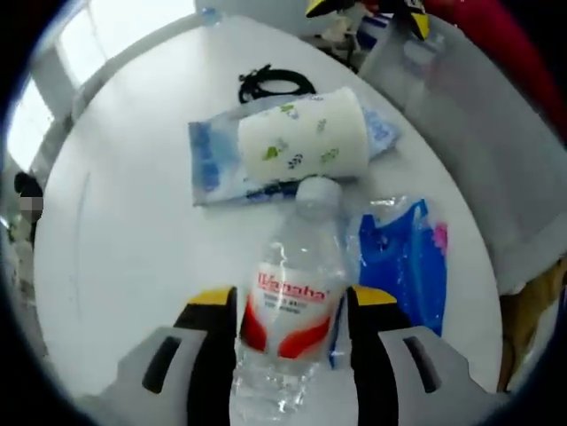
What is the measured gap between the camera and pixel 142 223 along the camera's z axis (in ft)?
0.517

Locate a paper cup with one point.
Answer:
(303, 139)

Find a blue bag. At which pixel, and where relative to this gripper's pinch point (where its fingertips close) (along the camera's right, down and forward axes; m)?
(404,266), offset (0.085, -0.008, -0.010)

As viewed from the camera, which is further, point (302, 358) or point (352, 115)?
point (352, 115)

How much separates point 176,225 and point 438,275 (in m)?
0.240

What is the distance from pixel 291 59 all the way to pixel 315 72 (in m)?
0.082

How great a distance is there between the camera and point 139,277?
13.3cm

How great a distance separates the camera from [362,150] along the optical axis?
10.4 cm

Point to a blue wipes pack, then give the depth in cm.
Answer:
[208, 164], 15.8 cm

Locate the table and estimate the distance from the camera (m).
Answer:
(134, 222), 0.158 m

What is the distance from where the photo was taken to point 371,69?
248 millimetres

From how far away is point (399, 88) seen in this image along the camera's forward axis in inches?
8.87

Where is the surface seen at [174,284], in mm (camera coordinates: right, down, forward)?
(-103, 67, 133)

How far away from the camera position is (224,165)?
0.165 meters

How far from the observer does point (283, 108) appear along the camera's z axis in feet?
0.371

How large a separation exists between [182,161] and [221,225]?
10.1 cm

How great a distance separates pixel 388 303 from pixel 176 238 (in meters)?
0.175

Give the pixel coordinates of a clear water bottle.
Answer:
(289,319)

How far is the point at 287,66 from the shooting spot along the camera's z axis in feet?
0.933

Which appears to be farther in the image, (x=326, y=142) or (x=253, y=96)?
(x=253, y=96)

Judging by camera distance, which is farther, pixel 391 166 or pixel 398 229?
pixel 391 166

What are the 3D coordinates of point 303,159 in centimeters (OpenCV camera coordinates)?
(0.7, -3.0, 11.1)
